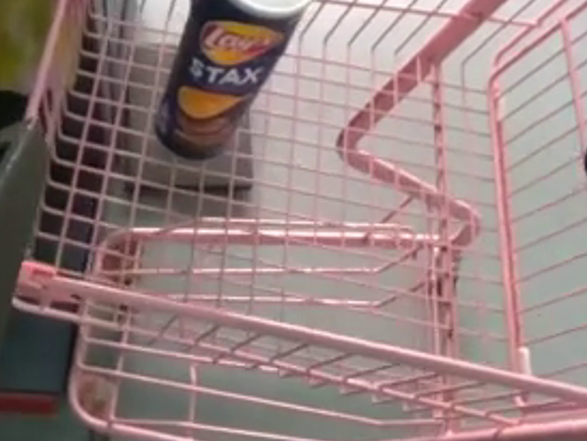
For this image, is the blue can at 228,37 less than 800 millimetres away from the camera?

Yes.

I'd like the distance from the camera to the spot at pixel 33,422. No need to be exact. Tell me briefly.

Depth: 1031 millimetres.

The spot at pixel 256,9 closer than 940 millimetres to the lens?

Yes.

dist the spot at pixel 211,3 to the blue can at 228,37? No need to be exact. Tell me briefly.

~27 millimetres

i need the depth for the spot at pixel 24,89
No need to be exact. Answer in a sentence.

It's about 643 millimetres away.

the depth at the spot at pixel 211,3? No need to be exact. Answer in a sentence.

That's 411 millimetres.

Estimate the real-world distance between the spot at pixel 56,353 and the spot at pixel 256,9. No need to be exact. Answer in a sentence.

I get 697 millimetres.

